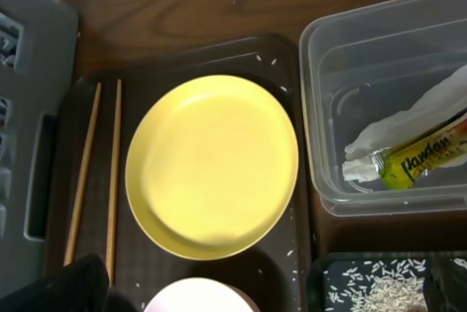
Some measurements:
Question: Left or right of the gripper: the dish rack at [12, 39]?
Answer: For the dish rack at [12, 39], it's left.

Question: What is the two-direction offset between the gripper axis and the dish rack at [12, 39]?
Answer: You'd move 28.7cm left and 5.1cm up.

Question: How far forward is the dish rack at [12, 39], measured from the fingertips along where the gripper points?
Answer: About 31.6cm.

